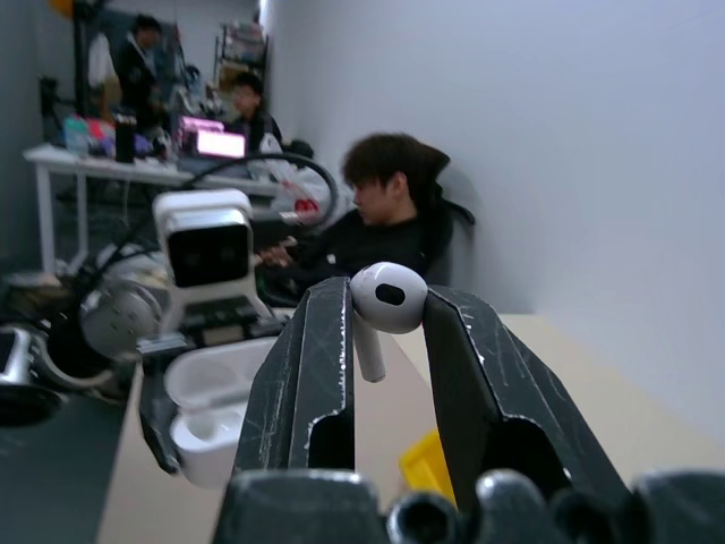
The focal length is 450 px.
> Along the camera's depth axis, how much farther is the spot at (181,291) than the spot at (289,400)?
174 mm more distance.
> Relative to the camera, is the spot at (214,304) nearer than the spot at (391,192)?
yep
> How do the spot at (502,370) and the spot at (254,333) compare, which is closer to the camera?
Should be the spot at (502,370).
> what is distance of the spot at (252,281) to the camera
Roughly 246 mm.
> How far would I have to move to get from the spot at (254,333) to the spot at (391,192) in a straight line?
I get 1019 mm.
